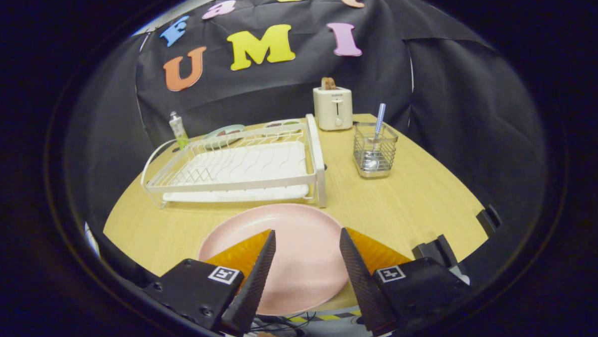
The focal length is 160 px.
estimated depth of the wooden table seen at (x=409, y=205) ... 227 mm
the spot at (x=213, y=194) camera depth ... 285 mm
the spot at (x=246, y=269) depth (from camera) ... 77 mm
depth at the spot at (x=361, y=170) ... 312 mm
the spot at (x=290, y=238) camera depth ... 210 mm
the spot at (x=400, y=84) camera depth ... 677 mm
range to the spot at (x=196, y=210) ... 288 mm
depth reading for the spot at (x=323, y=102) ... 484 mm
